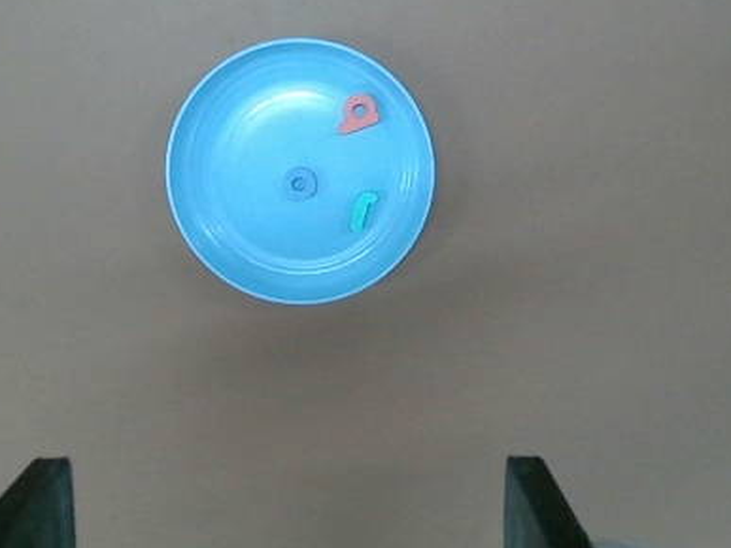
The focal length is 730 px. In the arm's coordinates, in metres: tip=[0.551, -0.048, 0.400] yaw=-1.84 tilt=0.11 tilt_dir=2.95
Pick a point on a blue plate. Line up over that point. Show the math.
Blue plate: pixel (301, 148)
Where the gripper would land: (320, 173)
Gap right in the picture: about -0.015 m
Gap up in the picture: about 0.019 m
Picture right, in the arm's axes = (cos(yaw), sin(yaw)) = (cos(-1.84), sin(-1.84)) = (-0.266, -0.964)
Picture up, in the arm's axes = (-sin(yaw), cos(yaw)) = (0.964, -0.266)
Move = gap right * picture right + gap up * picture up = -0.015 * (-0.266, -0.964) + 0.019 * (0.964, -0.266) = (0.022, 0.009) m
Target = tip + move = (0.551, -0.048) + (0.022, 0.009) = (0.573, -0.039) m
Distance to move = sqrt(0.022^2 + 0.009^2) = 0.024 m
Lined up to begin with (within 0.02 m)? 0.024 >= 0.02, so no
